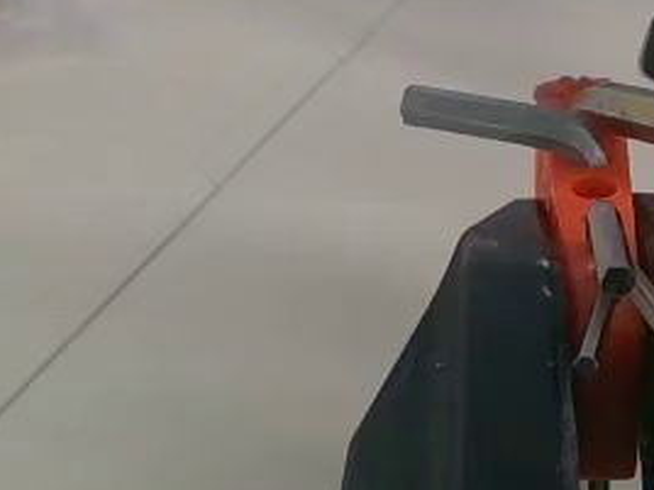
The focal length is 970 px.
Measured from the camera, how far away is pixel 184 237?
0.374 m

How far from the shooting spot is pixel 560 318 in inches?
2.83

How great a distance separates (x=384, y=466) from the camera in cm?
6.7

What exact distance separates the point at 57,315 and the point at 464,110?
0.260 meters

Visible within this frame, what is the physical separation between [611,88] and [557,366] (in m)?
0.037

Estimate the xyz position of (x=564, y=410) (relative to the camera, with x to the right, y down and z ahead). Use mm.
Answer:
(16, 11, 64)

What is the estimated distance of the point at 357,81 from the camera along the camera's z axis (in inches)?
18.69

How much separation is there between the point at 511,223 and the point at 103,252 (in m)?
0.295

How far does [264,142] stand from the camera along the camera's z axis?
0.427 m

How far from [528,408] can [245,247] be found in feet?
1.023

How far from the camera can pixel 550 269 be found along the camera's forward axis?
0.076m

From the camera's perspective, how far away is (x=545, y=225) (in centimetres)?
8.6

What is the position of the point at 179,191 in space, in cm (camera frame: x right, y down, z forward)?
(-5.8, -2.2, 39.7)

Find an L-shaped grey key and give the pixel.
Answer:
(523,118)

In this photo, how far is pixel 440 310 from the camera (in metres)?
0.075
